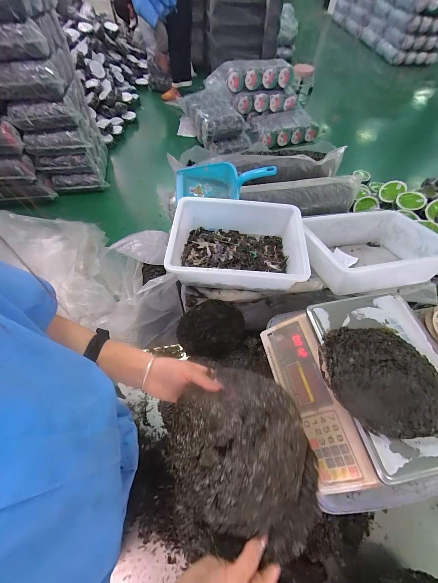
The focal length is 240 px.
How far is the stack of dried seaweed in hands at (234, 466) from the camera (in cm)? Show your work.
Edge pixels: (232, 368), (232, 559)
Physical size ~ 27.7 cm
Apparent size = 559 - 368 = 191 px
Depth = focal length * physical size / apparent size = 240 * 27.7 / 191 = 34.8 cm
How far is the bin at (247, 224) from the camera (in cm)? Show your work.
Edge pixels: (164, 255), (310, 265)
Physical size ~ 41.2 cm
Apparent size = sqrt((310 - 164)**2 + (265 - 255)**2) = 146 px
Depth = focal length * physical size / apparent size = 240 * 41.2 / 146 = 67.7 cm
